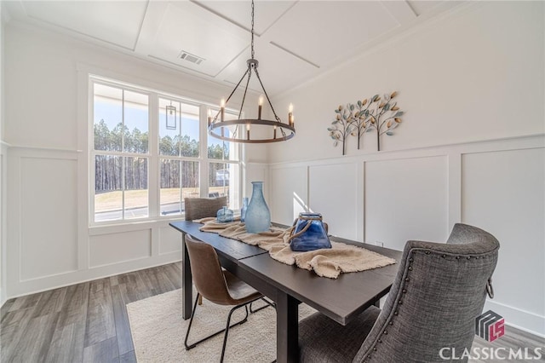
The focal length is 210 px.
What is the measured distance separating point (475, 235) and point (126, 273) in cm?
344

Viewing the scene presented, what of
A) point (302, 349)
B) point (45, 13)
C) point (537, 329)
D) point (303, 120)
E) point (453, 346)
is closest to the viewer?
point (453, 346)

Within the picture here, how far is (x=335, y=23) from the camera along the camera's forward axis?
2.19m

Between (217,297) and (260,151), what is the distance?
3174 mm

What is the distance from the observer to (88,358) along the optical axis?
144 cm

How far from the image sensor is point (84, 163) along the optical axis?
8.32ft

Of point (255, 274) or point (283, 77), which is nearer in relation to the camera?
point (255, 274)

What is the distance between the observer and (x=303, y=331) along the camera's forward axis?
3.32 ft

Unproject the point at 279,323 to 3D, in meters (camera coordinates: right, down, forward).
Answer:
(0.03, 0.62, 0.94)

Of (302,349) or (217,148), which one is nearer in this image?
(302,349)

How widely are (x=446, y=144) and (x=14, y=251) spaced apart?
4.44m

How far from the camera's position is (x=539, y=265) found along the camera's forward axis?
165 cm

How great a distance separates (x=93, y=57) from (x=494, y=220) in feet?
14.9

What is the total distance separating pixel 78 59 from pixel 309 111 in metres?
3.04

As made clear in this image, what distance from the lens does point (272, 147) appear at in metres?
4.22

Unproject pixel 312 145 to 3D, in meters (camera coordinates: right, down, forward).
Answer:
(0.63, -0.58, 3.39)

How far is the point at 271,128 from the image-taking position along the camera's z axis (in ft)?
14.0

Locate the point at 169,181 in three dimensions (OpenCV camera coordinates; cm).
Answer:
(-155, -1, 321)

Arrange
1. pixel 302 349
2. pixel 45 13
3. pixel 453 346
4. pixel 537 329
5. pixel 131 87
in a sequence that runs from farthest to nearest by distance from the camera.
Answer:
pixel 131 87 > pixel 45 13 > pixel 537 329 > pixel 302 349 > pixel 453 346

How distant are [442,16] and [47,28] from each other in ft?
13.4

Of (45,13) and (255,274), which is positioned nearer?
(255,274)

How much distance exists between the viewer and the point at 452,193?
6.63 ft

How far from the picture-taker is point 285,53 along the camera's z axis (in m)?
2.70
